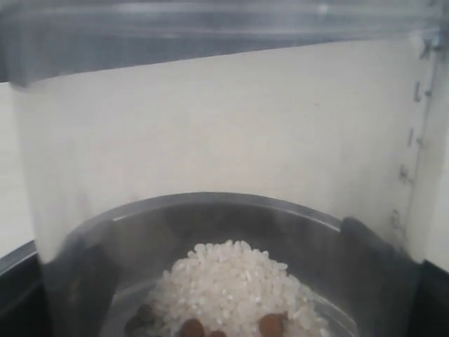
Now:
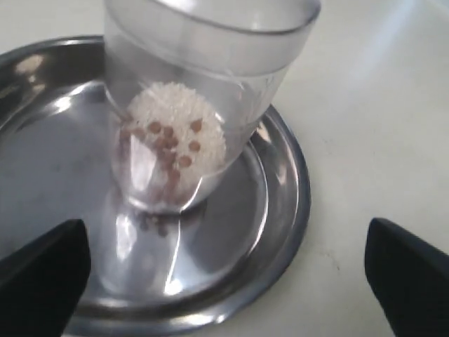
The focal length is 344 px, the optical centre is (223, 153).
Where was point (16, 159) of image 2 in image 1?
out of view
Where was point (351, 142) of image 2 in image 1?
out of view
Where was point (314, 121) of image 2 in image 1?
out of view
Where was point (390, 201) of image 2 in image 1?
out of view
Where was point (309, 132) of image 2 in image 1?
out of view
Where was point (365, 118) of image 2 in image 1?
out of view
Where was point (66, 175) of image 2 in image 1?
out of view
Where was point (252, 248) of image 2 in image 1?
out of view
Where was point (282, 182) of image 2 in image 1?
out of view
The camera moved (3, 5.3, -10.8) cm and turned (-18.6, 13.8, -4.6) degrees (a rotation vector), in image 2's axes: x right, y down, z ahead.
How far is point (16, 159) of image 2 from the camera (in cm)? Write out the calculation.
Same point in image 1: out of view, so can't triangulate
Estimated depth ≈ 22.1 cm
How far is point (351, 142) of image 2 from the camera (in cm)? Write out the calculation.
Same point in image 1: out of view, so can't triangulate
Estimated depth ≈ 34.6 cm
